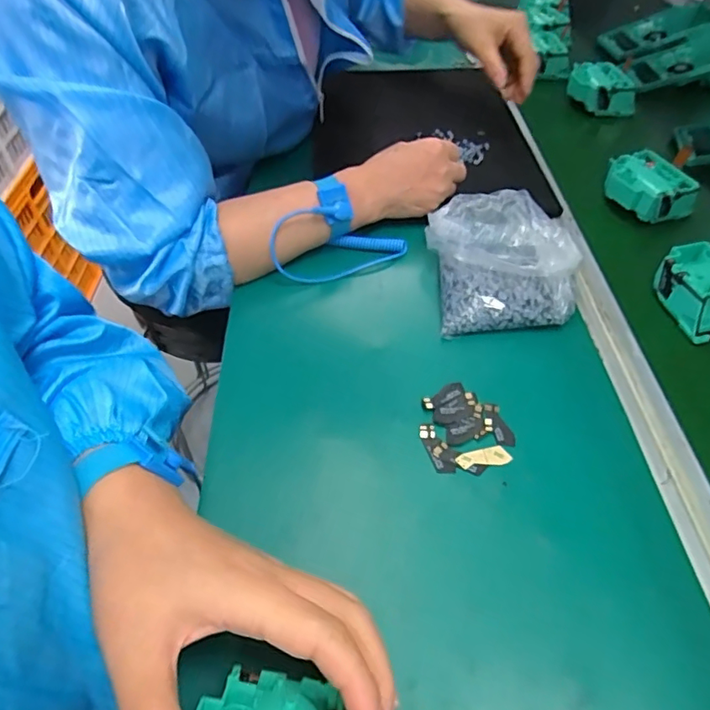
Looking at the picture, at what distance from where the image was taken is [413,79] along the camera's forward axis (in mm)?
766

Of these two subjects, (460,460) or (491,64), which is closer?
(460,460)

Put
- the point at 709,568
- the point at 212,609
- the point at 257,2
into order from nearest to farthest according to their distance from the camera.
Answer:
1. the point at 212,609
2. the point at 709,568
3. the point at 257,2

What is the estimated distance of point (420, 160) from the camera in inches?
19.62

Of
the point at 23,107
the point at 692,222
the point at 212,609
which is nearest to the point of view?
the point at 212,609

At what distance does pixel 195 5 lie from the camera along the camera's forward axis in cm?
41.8

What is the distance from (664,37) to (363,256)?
2.414 ft

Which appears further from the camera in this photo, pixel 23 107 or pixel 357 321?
pixel 357 321

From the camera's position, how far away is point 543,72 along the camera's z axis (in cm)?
77.5

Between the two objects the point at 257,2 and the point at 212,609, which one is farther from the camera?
the point at 257,2

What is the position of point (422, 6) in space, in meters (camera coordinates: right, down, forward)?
(0.082, -0.423, 0.642)

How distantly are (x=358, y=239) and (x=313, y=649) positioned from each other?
37.0cm

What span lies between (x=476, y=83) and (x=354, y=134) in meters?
0.232

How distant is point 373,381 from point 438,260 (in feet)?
0.454

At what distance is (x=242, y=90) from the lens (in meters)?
0.483

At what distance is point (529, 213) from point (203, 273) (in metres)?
0.302

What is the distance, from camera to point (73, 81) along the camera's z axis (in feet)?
1.179

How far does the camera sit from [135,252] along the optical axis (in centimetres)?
40.6

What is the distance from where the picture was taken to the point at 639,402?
1.301 feet

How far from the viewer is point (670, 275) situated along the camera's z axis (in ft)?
1.476

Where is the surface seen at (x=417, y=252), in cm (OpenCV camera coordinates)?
(5.9, -9.8, 50.2)

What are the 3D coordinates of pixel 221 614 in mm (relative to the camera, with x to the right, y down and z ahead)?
(-55, 106, 215)
